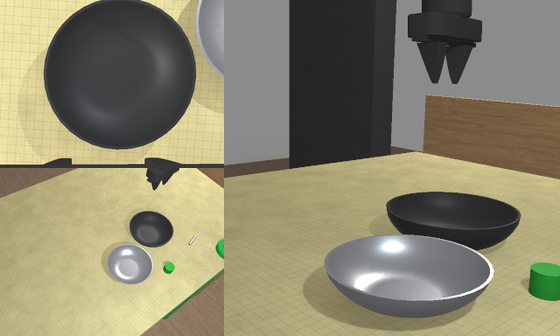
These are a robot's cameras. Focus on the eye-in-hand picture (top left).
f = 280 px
Can you measure the bowl at (120, 73) to the point at (215, 38)? A rough figure will do. Answer in a sentence.
Answer: That's roughly 12 centimetres.
Can you measure the point at (178, 108) to the point at (204, 59)? A rough figure will do. Answer in a sentence.
Answer: That's roughly 8 centimetres.
Can you measure the point at (92, 147) to the point at (3, 49)? A rough figure will do. Answer in a sentence.
Answer: That's roughly 16 centimetres.
Can you measure the point at (101, 81) to the point at (17, 42)? A rough figure will do. Answer in a sentence.
Answer: That's roughly 11 centimetres.
